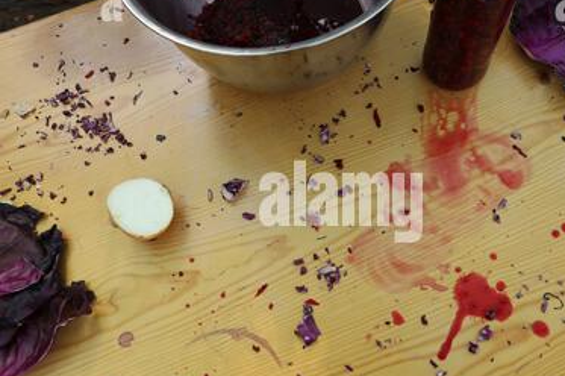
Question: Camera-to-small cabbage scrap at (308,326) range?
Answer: 827 mm

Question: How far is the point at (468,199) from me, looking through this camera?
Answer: 875 mm

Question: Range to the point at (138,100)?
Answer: 915 mm

